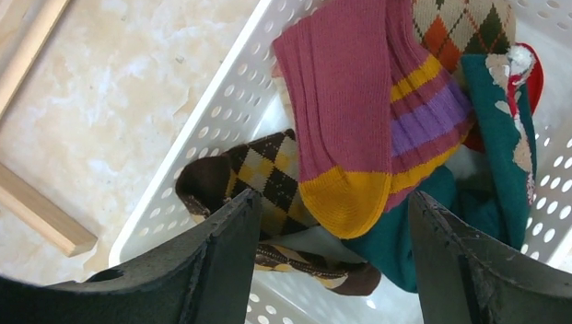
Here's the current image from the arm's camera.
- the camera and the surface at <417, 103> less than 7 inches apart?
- No.
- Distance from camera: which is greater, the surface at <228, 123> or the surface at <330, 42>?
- The surface at <228, 123>.
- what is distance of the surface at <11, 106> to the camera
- 14.6 inches.
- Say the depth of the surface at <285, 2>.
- 9.3 inches.
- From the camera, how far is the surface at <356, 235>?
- 8.6 inches.
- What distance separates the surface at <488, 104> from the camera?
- 8.0 inches.
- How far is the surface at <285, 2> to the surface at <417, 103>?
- 3.9 inches.
